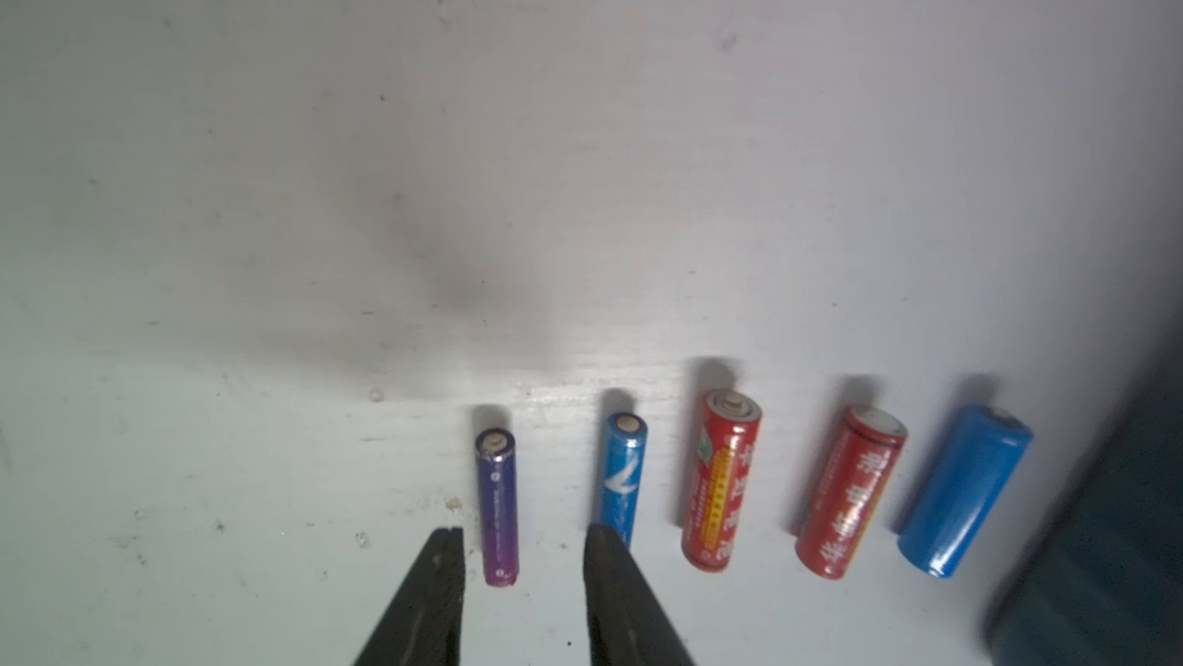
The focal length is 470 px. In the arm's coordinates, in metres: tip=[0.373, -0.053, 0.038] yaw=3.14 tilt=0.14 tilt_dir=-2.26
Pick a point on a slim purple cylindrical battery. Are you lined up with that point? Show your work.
Slim purple cylindrical battery: pixel (496, 509)
Where the gripper would land: (522, 465)
Gap right in the image ≈ -0.007 m
Gap up in the image ≈ -0.009 m
Image right, in the arm's axes = (cos(yaw), sin(yaw)) = (cos(3.14), sin(3.14)) = (-1.000, 0.002)
Image up, in the arm's axes = (-sin(yaw), cos(yaw)) = (-0.002, -1.000)
Move = gap right × image right + gap up × image up = -0.007 × (-1.000, 0.002) + (-0.009) × (-0.002, -1.000) = (0.007, 0.009) m
Target = tip + move = (0.373, -0.053) + (0.007, 0.009) = (0.380, -0.044) m
Length of the move = √(0.007² + 0.009²) = 0.011 m
Lined up (within 0.02 m)? 0.011 < 0.02, so yes
